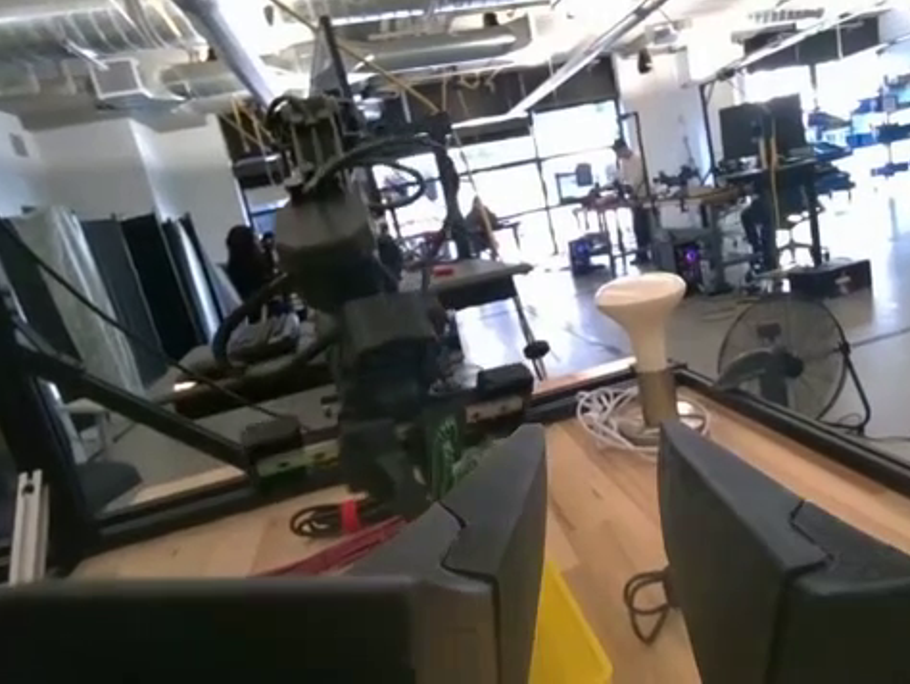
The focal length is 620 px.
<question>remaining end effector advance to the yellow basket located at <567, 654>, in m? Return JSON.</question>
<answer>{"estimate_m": 0.142}</answer>
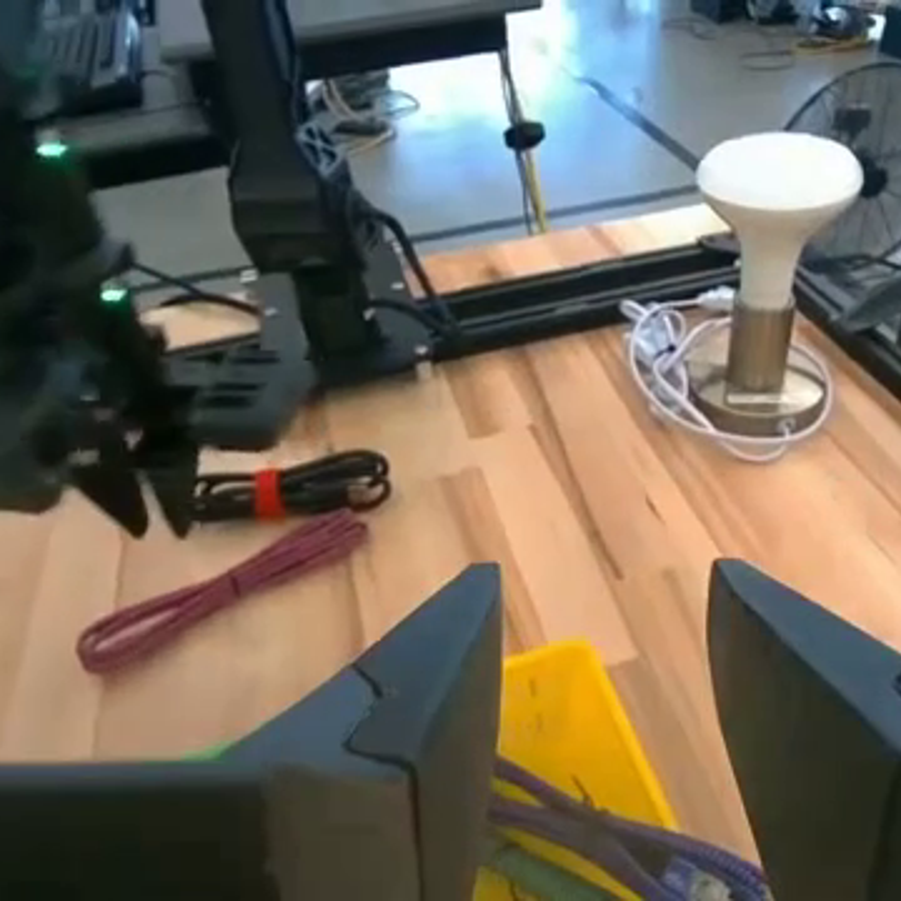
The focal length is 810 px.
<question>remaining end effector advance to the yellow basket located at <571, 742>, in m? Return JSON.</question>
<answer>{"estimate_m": 0.203}</answer>
